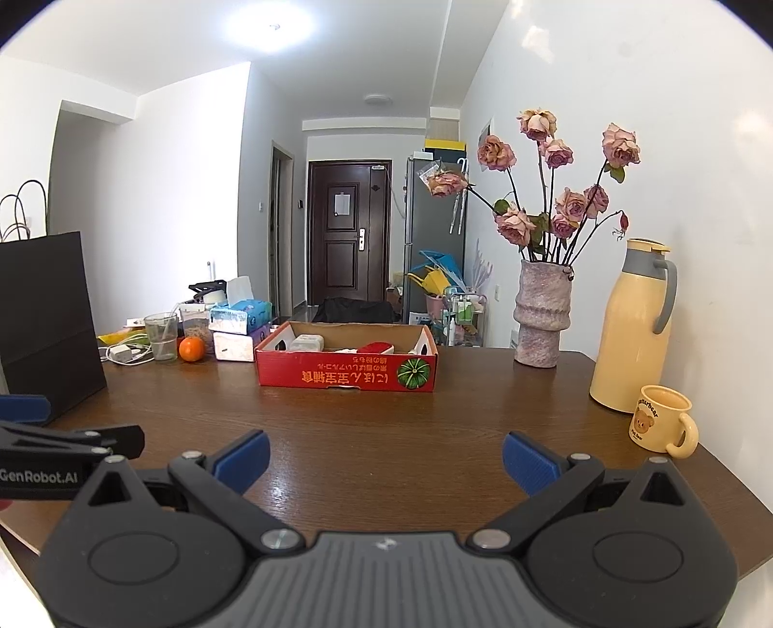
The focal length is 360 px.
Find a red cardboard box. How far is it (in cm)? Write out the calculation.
Location: (401, 371)
Edge pixels: (255, 352), (436, 359)
Apparent size = √((436 - 255)² + (359 - 352)²) = 181 px
Physical size ≈ 32.8 cm
Distance = focal length × physical size / apparent size = 360 × 32.8 / 181 = 65.2 cm
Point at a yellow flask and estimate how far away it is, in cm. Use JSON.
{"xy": [637, 319], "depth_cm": 51.9}
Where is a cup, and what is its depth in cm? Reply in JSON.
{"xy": [661, 421], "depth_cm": 41.3}
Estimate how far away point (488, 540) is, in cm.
5.5
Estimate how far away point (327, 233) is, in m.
4.891
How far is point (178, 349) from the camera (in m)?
0.792
